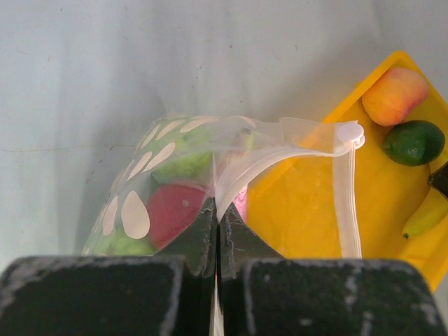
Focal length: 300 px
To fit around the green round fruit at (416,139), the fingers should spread 0.081 m.
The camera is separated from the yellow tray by 0.448 m.
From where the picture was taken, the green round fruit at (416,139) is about 0.410 m away.
